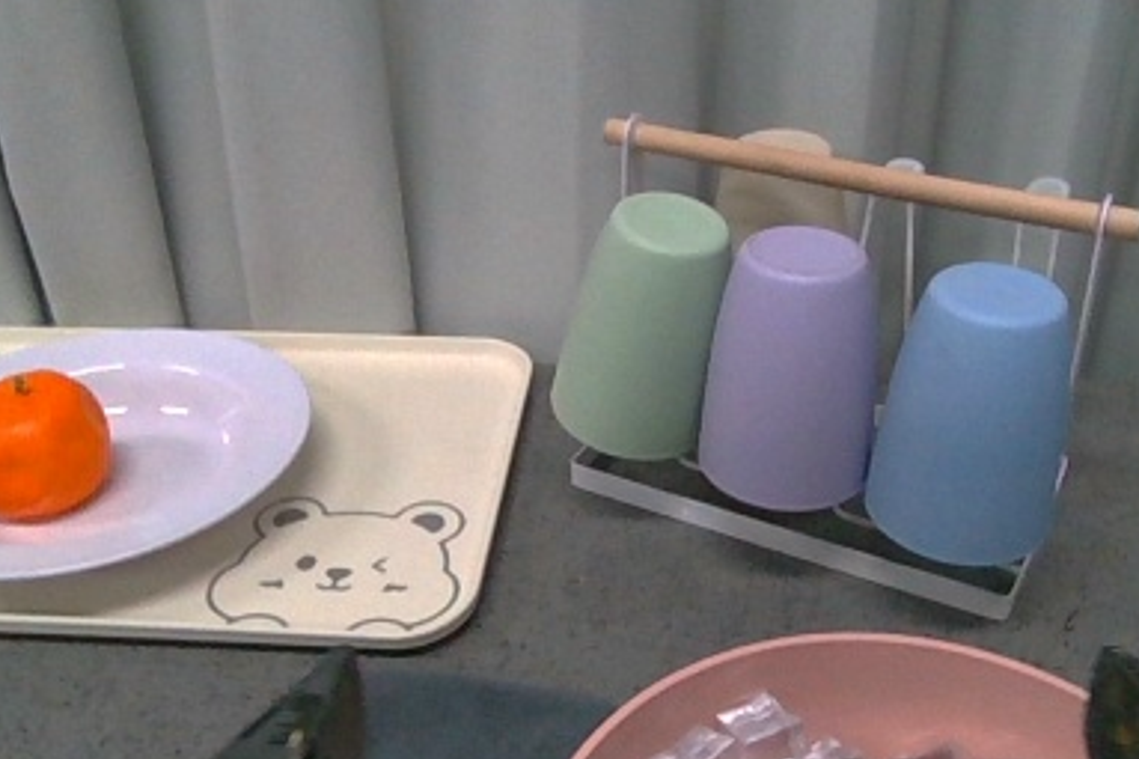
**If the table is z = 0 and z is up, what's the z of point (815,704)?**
It's 0.081 m up.

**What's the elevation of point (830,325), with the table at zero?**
Its height is 0.141 m.

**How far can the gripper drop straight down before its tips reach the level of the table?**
The drop is 0.287 m.

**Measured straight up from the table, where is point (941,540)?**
Its height is 0.063 m.

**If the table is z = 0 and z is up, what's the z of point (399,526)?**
Its height is 0.000 m.

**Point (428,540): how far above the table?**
It's 0.000 m up.

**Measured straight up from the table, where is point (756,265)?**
It's 0.159 m up.

